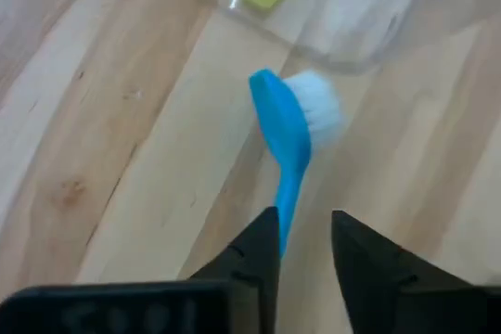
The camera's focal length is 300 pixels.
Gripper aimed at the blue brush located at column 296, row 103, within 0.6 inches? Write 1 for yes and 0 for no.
0
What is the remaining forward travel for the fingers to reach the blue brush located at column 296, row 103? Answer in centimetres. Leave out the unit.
4.1
